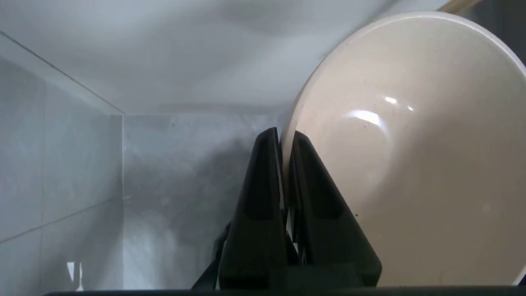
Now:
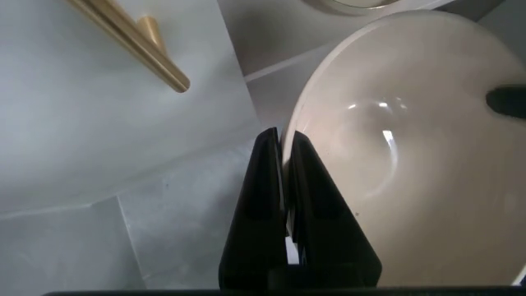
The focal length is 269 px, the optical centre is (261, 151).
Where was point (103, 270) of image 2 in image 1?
[103, 177]
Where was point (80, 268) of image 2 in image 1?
[94, 167]
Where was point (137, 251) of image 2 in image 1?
[125, 173]
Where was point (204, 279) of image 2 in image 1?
[179, 215]
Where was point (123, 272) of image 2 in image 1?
[112, 186]
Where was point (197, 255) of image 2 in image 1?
[180, 193]
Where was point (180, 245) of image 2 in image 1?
[167, 180]
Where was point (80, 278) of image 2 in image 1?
[93, 176]
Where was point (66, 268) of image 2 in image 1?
[88, 162]
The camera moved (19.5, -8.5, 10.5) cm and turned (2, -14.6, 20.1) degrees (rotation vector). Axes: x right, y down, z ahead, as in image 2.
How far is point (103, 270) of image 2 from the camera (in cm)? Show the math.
In image 1: (103, 177)
Lens distortion: small
With the camera's turn undone = (103, 177) rotated by (-2, 14.6, -20.1) degrees = (201, 220)
Shift in x = 201 - 103 = 98 px
Pixels from centre = 201 - 261 = -60 px
Depth = (focal length * move right - pixels from centre * move ahead) / shift = (269 * 19.5 - (-60) * 10.5) / 98 = (5245.5 - (-630)) / 98 = 5875.5 / 98 = 60.0 cm
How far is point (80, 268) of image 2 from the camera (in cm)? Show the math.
In image 1: (94, 167)
Lens distortion: small
With the camera's turn undone = (94, 167) rotated by (-2, 14.6, -20.1) degrees = (191, 214)
Shift in x = 191 - 80 = 111 px
Pixels from centre = 191 - 261 = -70 px
Depth = (focal length * move right - pixels from centre * move ahead) / shift = (269 * 19.5 - (-70) * 10.5) / 111 = (5245.5 - (-735)) / 111 = 5980.5 / 111 = 53.9 cm
